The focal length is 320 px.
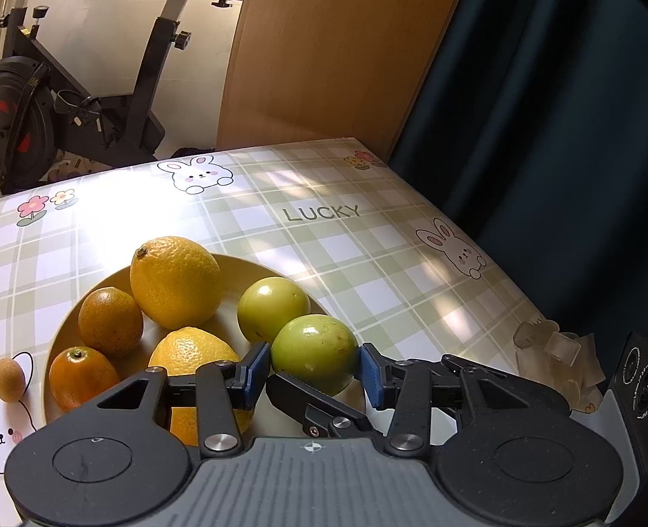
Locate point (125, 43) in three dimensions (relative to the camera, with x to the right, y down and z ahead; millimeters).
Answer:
(-682, -783, 739)

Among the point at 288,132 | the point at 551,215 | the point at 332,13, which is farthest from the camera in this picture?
the point at 288,132

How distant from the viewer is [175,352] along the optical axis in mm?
127

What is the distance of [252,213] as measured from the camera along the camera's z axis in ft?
0.97

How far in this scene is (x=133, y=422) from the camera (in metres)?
0.06

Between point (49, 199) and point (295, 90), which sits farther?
point (295, 90)

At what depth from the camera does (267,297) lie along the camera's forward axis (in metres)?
0.18

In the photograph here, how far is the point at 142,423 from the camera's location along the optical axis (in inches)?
2.30

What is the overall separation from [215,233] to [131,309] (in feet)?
0.41

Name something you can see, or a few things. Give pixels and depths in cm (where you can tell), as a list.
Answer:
- table (404, 276): 29.5 cm
- green fruit (315, 353): 13.8 cm
- small brown fruit (8, 379)
- yellow plate (256, 270)

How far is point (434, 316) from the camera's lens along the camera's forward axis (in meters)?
0.27

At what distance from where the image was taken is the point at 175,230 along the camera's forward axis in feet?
0.83

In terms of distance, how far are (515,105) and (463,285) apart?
276 millimetres

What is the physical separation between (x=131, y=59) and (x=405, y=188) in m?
1.07

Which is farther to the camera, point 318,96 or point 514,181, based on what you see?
point 318,96

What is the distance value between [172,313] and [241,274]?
6.4cm

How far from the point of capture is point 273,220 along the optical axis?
0.30 metres

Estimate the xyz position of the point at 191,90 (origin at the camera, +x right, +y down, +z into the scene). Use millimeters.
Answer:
(-475, -632, 952)
